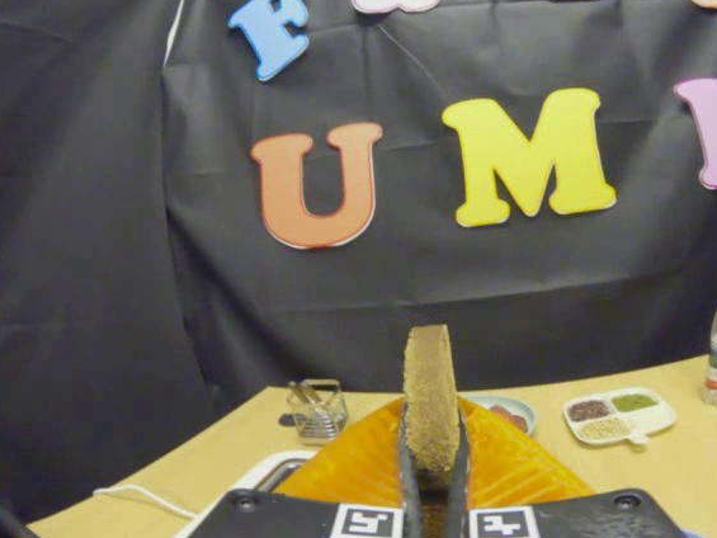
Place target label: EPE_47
[request] Give me the depth of the spot at (260, 481). Answer in a sentence.
[reply] Measured from the camera, the spot at (260, 481) is 309 mm away.
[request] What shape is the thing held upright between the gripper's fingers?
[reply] It is a tall, narrow slab with a slightly rounded outline, seen nearly edge-on.
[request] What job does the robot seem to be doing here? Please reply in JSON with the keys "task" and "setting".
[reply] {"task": "holding or moving a brown, bread-like slice", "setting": "a table with food items in dishes"}
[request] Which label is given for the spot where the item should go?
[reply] The label is EPE_47.
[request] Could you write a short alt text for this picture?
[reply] A robot gripper holds a brown, bread-like slice above a table, with colourful letters on a black backdrop behind it.
